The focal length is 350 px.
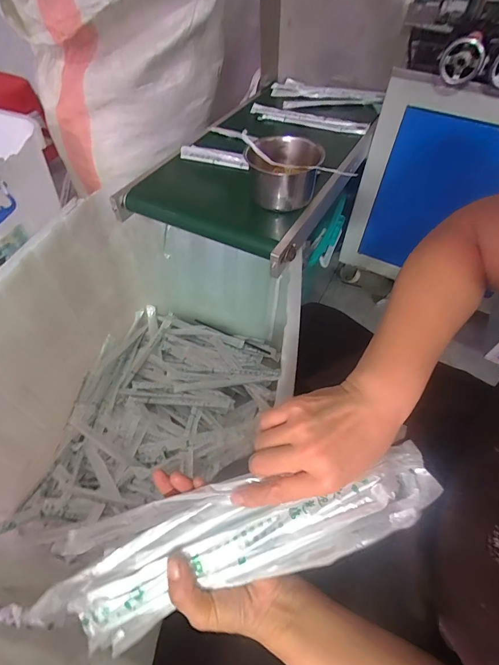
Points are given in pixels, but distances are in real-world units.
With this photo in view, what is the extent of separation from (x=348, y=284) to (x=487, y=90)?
59.1cm

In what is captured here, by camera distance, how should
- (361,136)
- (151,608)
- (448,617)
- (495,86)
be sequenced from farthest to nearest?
(361,136)
(495,86)
(151,608)
(448,617)

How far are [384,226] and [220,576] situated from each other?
0.92 meters

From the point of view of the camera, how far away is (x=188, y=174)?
72.2cm

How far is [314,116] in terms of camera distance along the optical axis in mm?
843

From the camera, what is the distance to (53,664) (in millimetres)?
306

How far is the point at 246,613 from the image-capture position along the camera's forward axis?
27.6 cm

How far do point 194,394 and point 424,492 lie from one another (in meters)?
0.63

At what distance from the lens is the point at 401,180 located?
2.763 feet

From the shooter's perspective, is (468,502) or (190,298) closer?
(468,502)

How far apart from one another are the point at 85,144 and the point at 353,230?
785 millimetres

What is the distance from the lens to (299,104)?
0.89 m

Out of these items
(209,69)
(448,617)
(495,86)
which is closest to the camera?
(448,617)

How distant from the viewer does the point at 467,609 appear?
0.20m

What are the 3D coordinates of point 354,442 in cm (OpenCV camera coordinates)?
(7.7, 8.0, 25.6)

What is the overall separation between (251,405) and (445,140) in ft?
2.33

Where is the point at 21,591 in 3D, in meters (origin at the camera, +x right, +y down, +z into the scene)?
(-0.305, 0.347, 0.464)

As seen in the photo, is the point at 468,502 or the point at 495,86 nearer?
the point at 468,502

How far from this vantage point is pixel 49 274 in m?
0.66

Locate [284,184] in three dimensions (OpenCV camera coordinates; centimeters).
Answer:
(5.7, -23.8, 56.7)

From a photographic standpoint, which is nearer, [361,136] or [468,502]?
[468,502]

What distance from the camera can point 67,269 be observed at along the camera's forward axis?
2.294ft

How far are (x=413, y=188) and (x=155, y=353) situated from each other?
0.77 m
